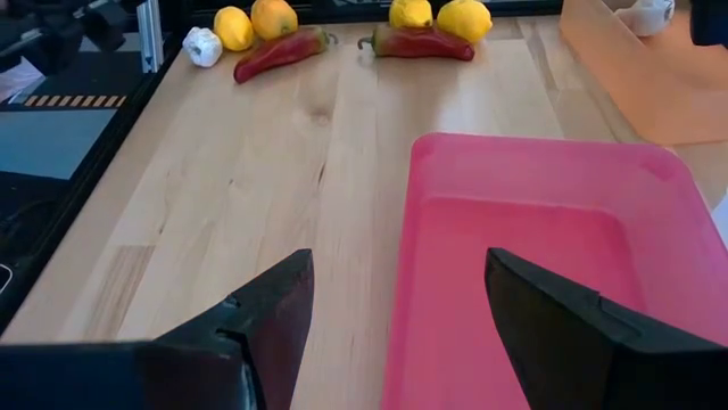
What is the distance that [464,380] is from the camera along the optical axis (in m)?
0.24

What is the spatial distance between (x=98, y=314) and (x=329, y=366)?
0.19 metres

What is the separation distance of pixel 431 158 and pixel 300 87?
8.68 inches

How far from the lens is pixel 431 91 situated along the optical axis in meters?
0.42

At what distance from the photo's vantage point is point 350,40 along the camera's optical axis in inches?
19.71

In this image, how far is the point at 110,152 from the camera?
397 mm

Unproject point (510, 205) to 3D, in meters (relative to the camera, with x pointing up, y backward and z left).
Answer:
(-0.002, -0.318, -0.127)

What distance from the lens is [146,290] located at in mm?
293

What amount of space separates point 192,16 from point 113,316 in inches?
17.67

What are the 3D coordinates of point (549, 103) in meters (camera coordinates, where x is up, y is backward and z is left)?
(0.108, -0.397, -0.202)

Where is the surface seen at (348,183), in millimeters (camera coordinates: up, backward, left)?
(18, -347, 13)

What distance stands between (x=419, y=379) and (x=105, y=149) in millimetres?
389

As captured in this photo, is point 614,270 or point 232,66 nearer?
point 614,270

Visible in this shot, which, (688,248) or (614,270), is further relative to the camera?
(614,270)

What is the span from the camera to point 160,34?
1.645 feet

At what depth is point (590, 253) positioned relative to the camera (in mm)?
286

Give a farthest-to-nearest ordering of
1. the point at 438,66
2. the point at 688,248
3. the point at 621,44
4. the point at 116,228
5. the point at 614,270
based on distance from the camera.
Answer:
the point at 438,66, the point at 621,44, the point at 116,228, the point at 614,270, the point at 688,248

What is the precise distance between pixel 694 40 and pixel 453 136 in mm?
205

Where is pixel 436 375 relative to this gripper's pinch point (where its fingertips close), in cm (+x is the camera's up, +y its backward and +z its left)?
(-9.4, -13.2, -3.8)

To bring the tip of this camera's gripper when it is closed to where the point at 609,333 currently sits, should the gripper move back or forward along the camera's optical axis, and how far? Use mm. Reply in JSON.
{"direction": "back", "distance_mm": 49}

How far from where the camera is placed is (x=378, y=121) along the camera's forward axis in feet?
1.30

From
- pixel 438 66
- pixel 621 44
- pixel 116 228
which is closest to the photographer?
pixel 116 228

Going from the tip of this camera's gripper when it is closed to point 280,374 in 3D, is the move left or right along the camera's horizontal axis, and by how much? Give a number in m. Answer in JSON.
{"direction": "left", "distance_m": 0.028}

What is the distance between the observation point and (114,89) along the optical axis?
46.5cm

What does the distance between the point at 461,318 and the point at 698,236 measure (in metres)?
0.15

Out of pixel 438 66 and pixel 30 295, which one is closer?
pixel 30 295

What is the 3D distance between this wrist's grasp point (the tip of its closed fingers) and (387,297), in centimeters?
17.6
